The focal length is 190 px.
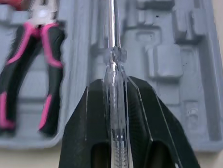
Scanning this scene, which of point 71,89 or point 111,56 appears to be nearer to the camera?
point 111,56

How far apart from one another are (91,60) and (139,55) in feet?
0.148

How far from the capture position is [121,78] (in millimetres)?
95

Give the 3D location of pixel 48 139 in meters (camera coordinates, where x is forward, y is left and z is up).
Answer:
(0.151, 0.052, -0.046)

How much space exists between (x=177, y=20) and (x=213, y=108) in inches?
3.50

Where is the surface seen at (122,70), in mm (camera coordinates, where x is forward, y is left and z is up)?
(101, -6, 7)

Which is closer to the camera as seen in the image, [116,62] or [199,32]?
[116,62]

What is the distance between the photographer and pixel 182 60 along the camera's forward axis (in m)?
0.172

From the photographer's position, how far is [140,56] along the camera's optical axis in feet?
0.580

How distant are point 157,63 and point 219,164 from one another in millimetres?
96

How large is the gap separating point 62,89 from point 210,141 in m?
0.126

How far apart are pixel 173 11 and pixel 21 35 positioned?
0.149m

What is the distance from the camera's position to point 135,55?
0.177 meters

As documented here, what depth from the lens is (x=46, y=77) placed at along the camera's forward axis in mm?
172

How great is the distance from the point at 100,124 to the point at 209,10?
179 mm

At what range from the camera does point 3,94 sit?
0.499 ft

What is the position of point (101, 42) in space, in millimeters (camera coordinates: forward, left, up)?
(177, 9, 38)

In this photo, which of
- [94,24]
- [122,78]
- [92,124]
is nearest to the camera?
[92,124]

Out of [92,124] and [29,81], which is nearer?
[92,124]

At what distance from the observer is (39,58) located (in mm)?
179

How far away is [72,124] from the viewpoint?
0.208 feet

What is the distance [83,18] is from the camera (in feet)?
0.585

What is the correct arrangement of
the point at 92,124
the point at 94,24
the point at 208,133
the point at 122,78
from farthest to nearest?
the point at 94,24 → the point at 208,133 → the point at 122,78 → the point at 92,124
